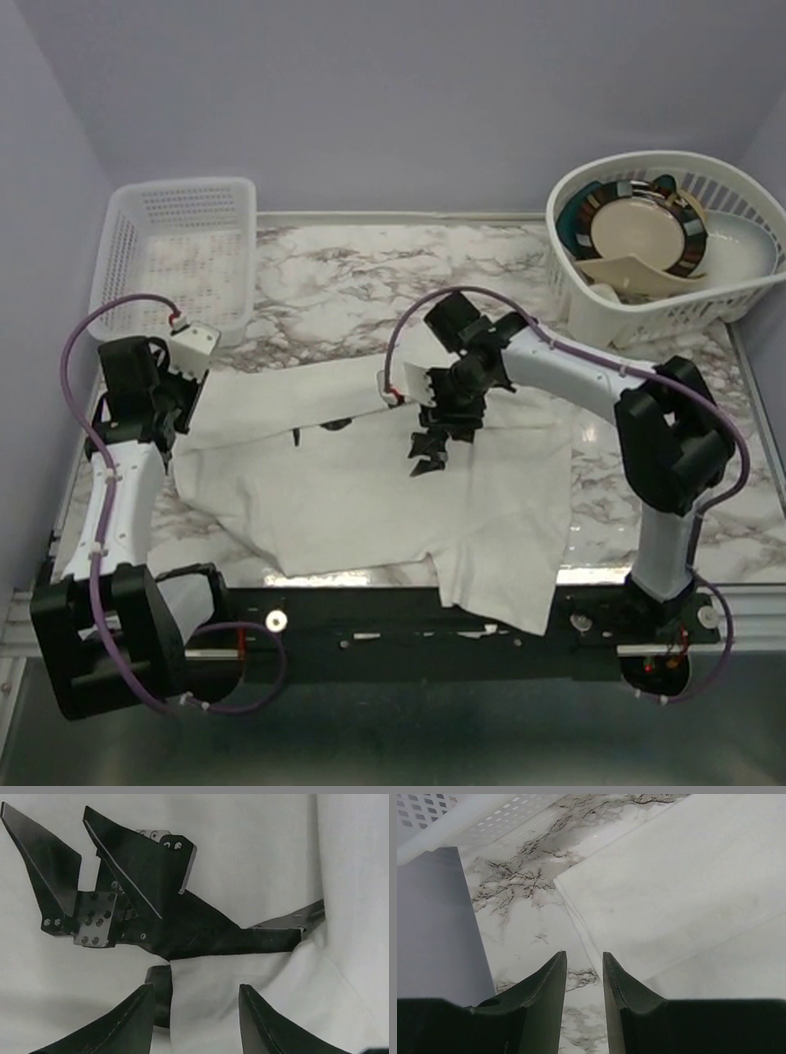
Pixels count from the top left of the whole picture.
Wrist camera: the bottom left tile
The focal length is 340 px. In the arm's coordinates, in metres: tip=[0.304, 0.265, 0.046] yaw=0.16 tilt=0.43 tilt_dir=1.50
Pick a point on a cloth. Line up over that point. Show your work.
Cloth: at (378, 867)
Going straight down, the gripper lands at: (192, 966)
Error right in the picture: about 0.089 m
Error up in the picture: about 0.046 m
Picture right, in the arm's axes = (cos(yaw), sin(yaw)) = (cos(0.16), sin(0.16)) = (0.987, 0.159)
Picture up, in the arm's axes = (-sin(yaw), cos(yaw)) = (-0.159, 0.987)
Move = error right * picture right + error up * picture up = 0.089 * (0.987, 0.159) + 0.046 * (-0.159, 0.987) = (0.081, 0.060) m
New position = tip + move = (0.304, 0.265) + (0.081, 0.060) = (0.385, 0.325) m
Distance to move = sqrt(0.081^2 + 0.060^2) = 0.101 m
Already lined up (within 0.02 m)? 0.101 >= 0.02, so no
